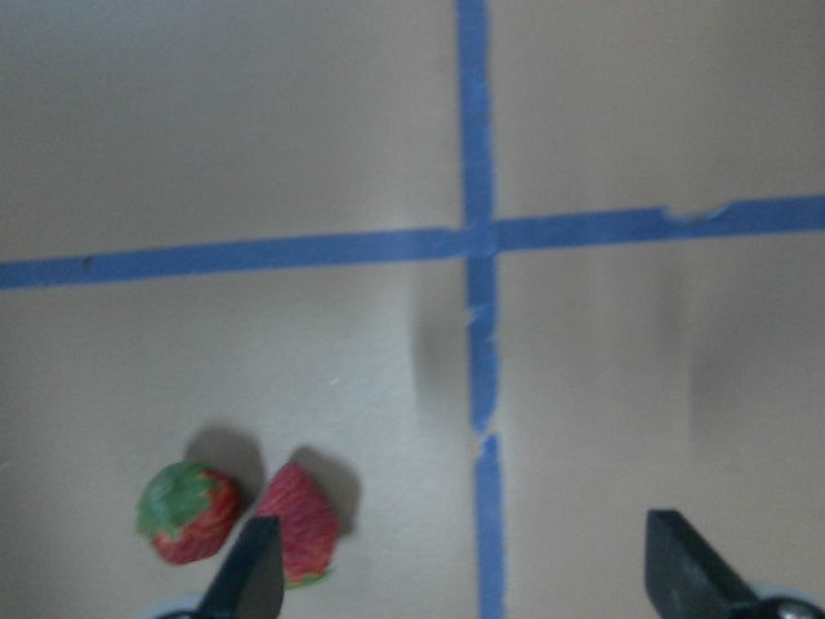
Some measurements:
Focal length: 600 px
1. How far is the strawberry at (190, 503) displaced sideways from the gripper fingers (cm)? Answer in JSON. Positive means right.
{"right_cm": -8.4}
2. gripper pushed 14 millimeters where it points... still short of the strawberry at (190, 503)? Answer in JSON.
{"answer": true}
